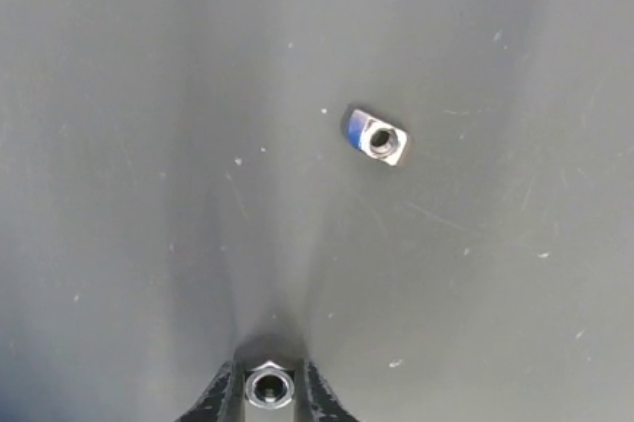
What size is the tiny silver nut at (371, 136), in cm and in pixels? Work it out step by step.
Physical span ≈ 1.4 cm
Opposite edges: (347, 124), (405, 152)
Apparent span = √((405 - 347)² + (152 - 124)²) = 64 px
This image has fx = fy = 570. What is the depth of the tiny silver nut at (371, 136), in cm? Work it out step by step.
Depth = focal length · physical span / apparent span = 570 · 1.4 / 64 = 12.5 cm
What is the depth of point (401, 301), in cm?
14.2
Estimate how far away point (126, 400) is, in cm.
15.4
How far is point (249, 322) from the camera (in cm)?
14.4
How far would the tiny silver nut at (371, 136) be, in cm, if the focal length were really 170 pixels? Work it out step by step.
Depth = focal length · physical span / apparent span = 170 · 1.4 / 64 = 3.7 cm
